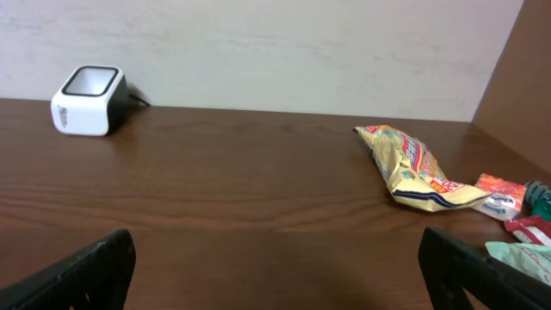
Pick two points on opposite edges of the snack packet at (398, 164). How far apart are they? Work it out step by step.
Actual span ≈ 18.5 cm
Edge pixels: (358, 134), (457, 208)
Apparent span = √((457 − 358)² + (208 − 134)²) = 124 px
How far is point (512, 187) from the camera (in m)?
0.368
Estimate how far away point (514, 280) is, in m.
0.059
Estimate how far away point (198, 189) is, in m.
0.365
